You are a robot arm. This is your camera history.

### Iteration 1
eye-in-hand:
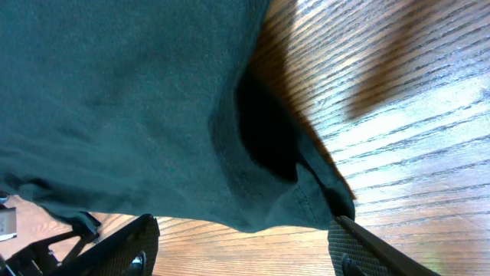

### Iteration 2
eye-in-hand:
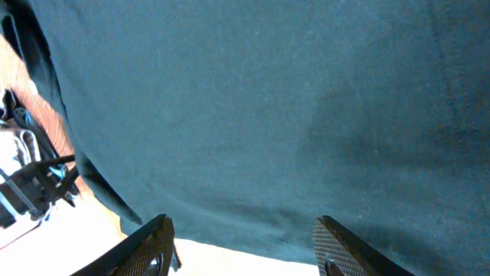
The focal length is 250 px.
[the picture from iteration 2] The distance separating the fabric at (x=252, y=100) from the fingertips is 0.12 m.
